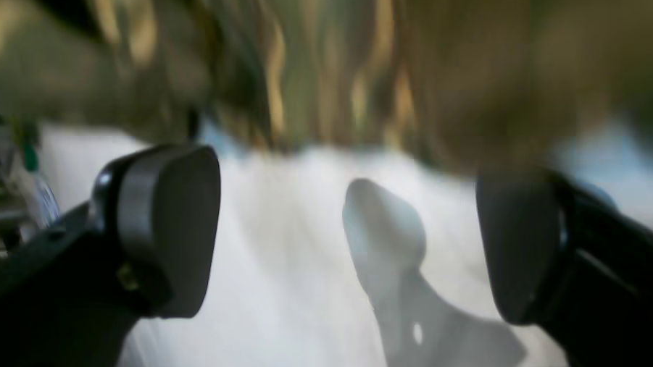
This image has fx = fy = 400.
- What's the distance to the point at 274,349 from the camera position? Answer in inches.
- 7.9 in
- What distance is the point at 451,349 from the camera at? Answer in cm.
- 12.6 cm
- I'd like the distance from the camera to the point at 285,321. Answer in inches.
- 7.5 in
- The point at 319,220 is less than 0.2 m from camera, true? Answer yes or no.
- Yes
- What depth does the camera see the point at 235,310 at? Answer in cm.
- 22.2 cm
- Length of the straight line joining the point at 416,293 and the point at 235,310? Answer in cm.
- 12.6 cm
